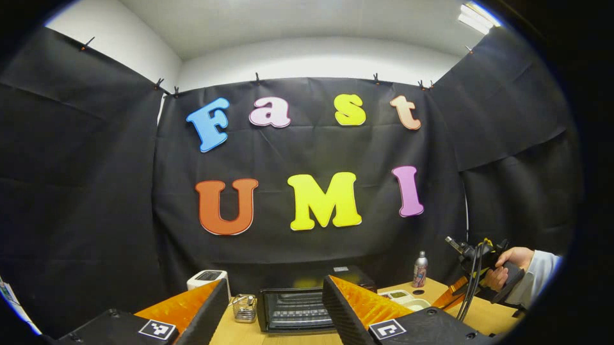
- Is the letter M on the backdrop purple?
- No, it is yellow.
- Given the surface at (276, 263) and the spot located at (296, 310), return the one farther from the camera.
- The surface at (276, 263)
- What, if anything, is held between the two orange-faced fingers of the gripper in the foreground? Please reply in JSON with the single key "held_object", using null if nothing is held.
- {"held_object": null}
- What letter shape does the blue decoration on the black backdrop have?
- The letter F
